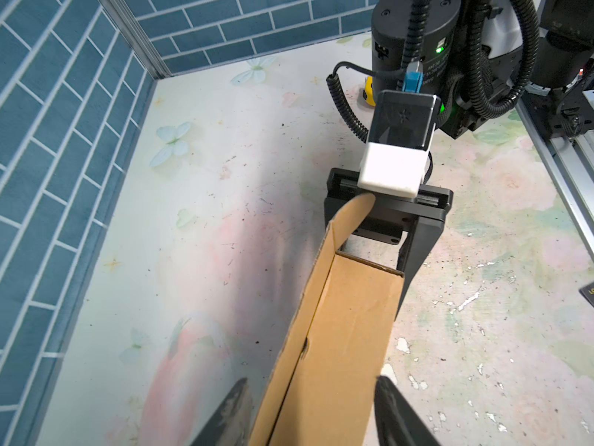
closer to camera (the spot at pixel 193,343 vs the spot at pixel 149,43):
The spot at pixel 193,343.
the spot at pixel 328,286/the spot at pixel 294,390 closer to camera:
The spot at pixel 294,390.
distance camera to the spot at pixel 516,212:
315 millimetres.
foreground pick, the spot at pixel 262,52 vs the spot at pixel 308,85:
The spot at pixel 308,85.
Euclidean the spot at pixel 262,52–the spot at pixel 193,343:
651 millimetres.
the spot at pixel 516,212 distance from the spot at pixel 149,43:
827 millimetres.
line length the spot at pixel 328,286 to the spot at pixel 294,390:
61 millimetres.
